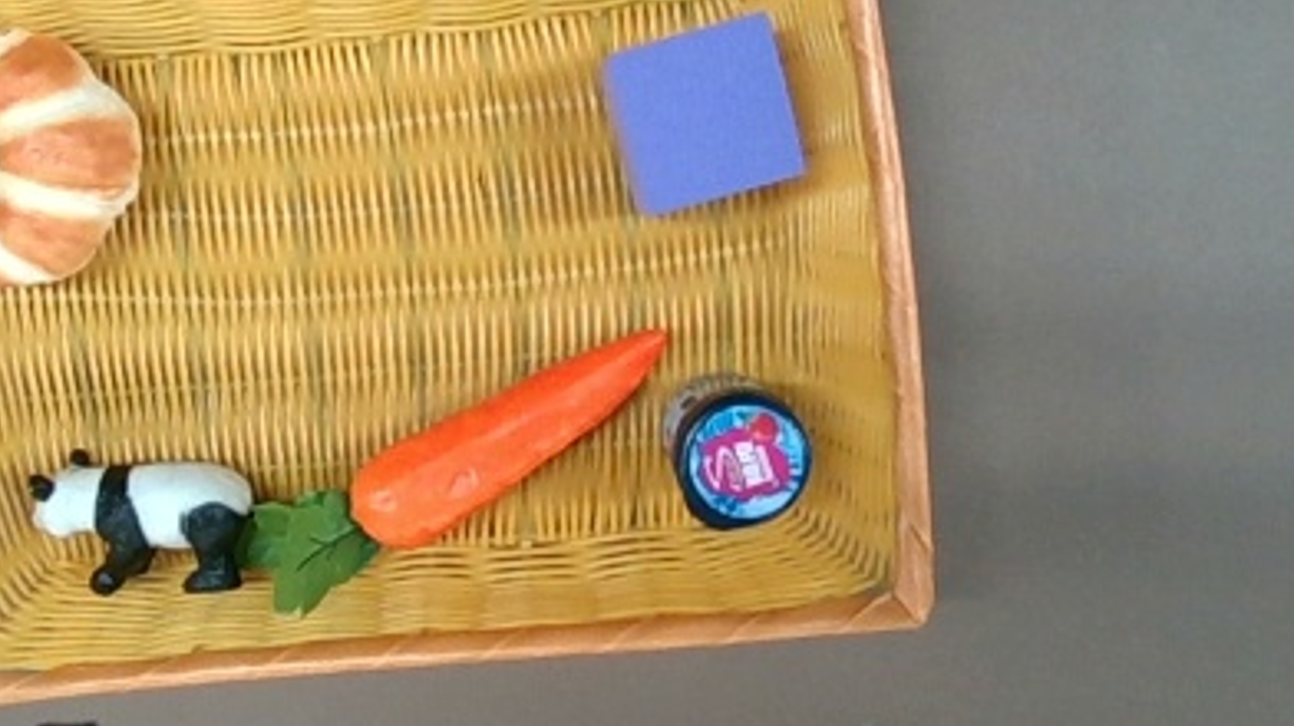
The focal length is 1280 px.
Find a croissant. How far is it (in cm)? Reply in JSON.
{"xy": [61, 130], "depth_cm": 47.9}
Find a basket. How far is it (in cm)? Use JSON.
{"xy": [384, 226], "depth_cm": 52.9}
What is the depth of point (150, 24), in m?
0.50
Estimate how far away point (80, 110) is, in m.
0.48
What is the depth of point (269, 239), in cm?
53.0
